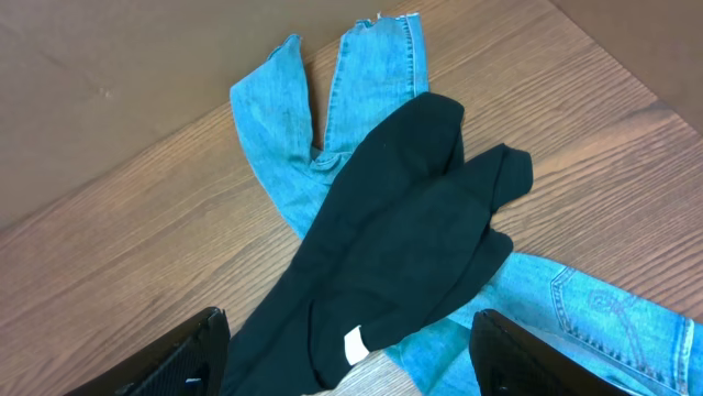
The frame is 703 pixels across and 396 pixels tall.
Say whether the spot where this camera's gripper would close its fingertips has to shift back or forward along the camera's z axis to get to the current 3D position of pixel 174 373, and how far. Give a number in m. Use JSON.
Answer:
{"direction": "back", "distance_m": 0.027}

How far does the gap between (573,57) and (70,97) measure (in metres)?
0.730

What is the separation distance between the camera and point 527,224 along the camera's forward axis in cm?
47.3

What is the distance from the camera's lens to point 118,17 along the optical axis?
0.427m

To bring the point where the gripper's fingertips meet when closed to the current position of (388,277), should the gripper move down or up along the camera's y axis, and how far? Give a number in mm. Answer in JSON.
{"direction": "down", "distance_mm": 60}

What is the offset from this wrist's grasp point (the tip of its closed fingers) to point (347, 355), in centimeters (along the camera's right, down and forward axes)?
(-0.1, 15.0, 31.8)

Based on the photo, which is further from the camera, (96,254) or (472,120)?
(96,254)

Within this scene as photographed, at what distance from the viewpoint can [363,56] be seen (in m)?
0.575

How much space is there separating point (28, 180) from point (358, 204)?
531 mm

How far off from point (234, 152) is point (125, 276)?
0.840 ft

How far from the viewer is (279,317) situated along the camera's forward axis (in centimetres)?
44.9

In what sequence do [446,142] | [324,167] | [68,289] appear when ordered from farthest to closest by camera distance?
[68,289], [324,167], [446,142]

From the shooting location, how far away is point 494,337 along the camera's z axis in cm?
8.1

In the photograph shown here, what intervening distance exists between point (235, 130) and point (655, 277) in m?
0.625

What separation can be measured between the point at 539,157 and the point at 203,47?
50.7 cm

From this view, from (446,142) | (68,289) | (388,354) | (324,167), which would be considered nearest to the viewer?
(388,354)

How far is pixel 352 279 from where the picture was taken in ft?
1.403

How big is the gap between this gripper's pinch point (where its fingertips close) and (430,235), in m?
0.339

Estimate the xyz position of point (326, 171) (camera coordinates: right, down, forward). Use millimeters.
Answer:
(-31, -37, 522)

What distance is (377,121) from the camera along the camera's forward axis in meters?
0.526

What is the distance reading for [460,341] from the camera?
0.415 metres

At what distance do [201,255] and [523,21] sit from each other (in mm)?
633

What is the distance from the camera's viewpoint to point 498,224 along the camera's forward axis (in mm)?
479

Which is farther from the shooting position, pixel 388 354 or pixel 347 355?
pixel 388 354

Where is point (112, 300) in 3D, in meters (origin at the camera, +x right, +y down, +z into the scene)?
(-0.361, 0.160, 0.542)

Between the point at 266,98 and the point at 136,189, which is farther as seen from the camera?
the point at 136,189

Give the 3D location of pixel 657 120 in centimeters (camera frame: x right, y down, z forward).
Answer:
(42.7, -10.5, 48.8)
